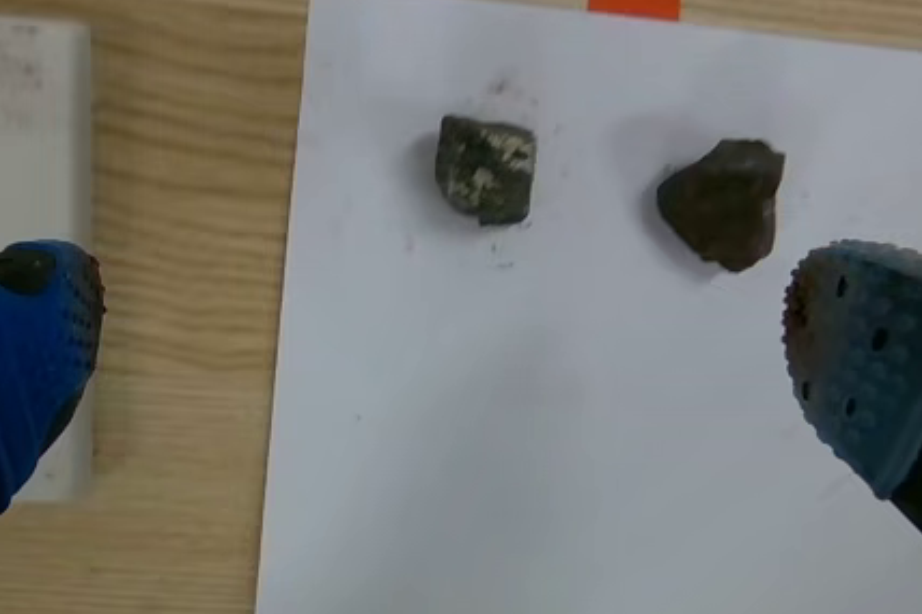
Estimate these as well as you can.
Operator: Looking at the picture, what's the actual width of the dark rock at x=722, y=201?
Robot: 2.3 cm.
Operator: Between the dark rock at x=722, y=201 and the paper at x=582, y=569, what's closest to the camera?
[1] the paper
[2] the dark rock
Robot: [2] the dark rock
